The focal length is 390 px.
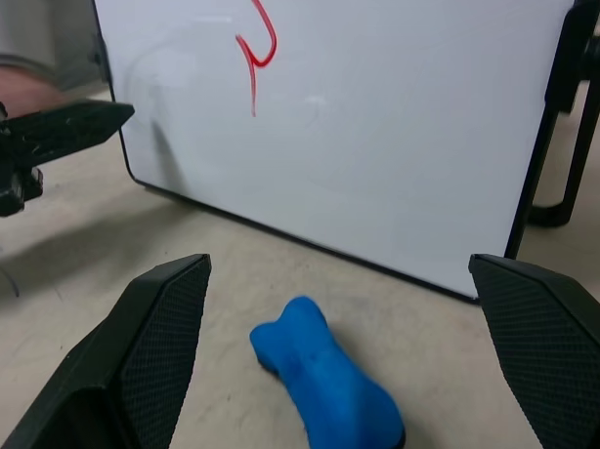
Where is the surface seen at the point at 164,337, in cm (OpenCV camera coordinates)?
(-2.5, 2.1, 7.2)

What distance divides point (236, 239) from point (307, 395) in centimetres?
13.6

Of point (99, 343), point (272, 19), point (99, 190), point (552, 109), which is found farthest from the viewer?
point (99, 190)

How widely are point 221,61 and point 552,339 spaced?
8.32 inches

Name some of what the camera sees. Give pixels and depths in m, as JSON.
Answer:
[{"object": "eraser", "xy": [324, 384], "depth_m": 0.151}]

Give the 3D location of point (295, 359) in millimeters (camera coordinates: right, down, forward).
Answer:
(-2, 58, 165)

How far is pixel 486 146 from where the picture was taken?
165mm

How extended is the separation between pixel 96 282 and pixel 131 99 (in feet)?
0.45

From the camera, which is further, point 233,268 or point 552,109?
point 233,268

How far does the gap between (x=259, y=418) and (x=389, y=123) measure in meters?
0.15

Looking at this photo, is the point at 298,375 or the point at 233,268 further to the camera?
the point at 233,268

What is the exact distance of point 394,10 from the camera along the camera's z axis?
0.16 metres

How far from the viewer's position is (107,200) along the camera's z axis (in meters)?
0.33

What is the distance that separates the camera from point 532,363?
0.08 m

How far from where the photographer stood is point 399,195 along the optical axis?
0.651 feet

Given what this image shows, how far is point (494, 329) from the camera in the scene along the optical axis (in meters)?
0.09

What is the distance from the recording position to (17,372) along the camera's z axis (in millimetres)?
195

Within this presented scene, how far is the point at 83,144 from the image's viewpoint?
256mm
